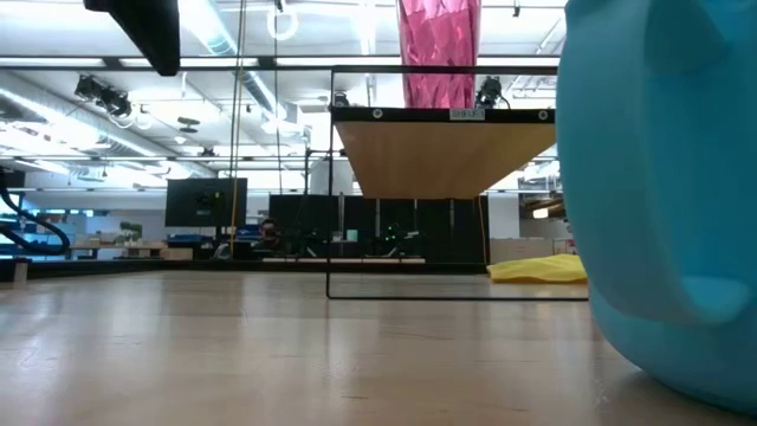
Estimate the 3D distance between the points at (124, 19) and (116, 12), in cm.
0.8
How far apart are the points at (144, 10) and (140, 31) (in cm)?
1.4
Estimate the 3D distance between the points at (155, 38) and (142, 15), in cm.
1.4
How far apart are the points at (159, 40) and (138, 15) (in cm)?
1.7
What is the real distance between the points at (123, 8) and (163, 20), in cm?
3.6
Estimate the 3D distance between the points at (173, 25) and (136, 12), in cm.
2.1
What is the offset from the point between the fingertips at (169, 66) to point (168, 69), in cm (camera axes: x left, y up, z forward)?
0.3, 0.0, 0.4
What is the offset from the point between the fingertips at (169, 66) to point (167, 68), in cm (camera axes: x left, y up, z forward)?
0.4, 0.1, 0.4
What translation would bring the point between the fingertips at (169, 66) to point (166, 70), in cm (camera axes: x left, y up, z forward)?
0.4, -0.1, 0.4
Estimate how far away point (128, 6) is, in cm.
24.1
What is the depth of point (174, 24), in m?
0.255
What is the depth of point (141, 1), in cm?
24.1
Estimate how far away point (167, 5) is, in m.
0.250
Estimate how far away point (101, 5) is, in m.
0.316
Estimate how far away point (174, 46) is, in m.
0.259
